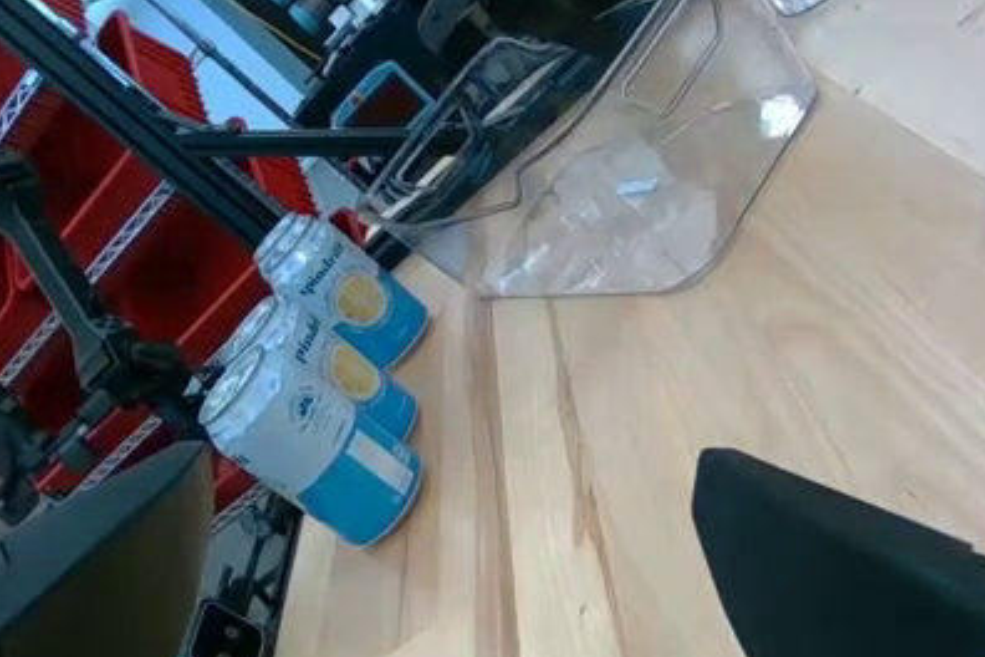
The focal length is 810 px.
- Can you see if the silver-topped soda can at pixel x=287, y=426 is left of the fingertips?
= yes
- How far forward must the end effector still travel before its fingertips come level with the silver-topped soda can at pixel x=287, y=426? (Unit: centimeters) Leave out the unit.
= 28.6
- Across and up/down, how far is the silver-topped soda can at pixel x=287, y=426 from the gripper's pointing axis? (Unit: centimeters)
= 6.1 left / 14.2 down
